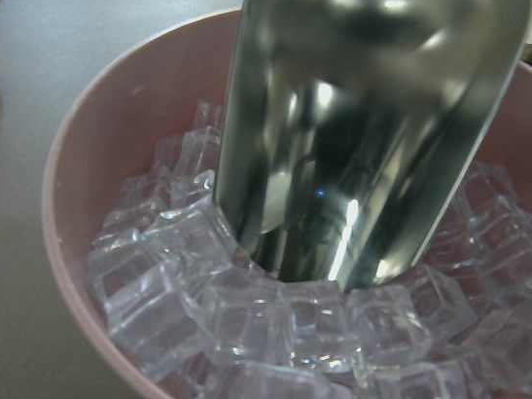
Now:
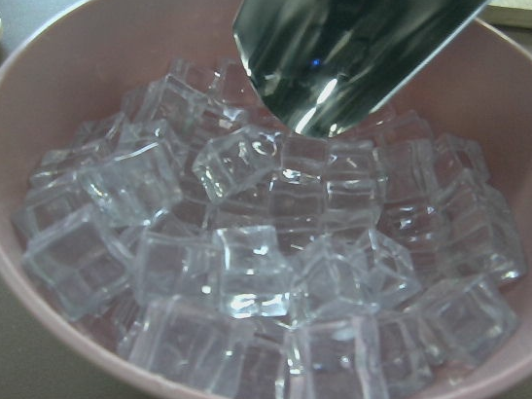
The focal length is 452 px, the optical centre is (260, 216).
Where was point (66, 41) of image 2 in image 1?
moved
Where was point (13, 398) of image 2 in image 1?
out of view
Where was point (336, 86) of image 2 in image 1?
moved
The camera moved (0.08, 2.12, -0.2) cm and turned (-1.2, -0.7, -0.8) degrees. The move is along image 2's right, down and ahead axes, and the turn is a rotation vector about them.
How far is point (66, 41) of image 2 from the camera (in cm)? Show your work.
Match in image 1: it moved, so can't triangulate
Estimated depth ≈ 19.2 cm
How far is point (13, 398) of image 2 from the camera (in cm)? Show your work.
Match in image 1: out of view, so can't triangulate
Estimated depth ≈ 18.1 cm
